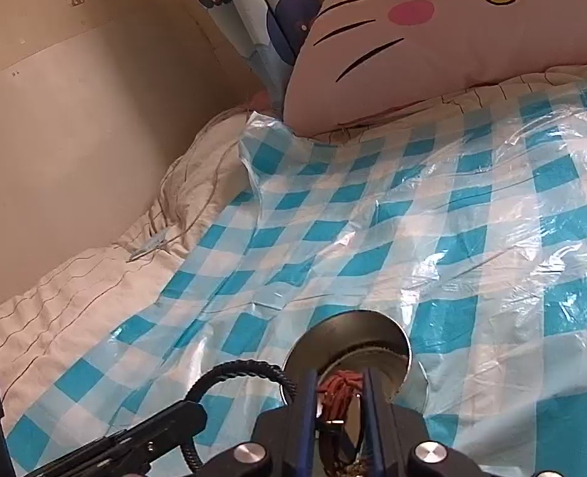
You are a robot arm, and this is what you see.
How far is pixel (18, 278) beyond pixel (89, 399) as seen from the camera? 303mm farther.
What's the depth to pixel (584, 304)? Somewhere near 211mm.
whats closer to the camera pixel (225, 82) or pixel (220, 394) pixel (220, 394)
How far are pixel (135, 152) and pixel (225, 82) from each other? It's about 474mm.
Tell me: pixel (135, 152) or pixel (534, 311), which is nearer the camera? Pixel (534, 311) is closer to the camera.
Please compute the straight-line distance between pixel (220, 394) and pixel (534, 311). Looks like 300mm.
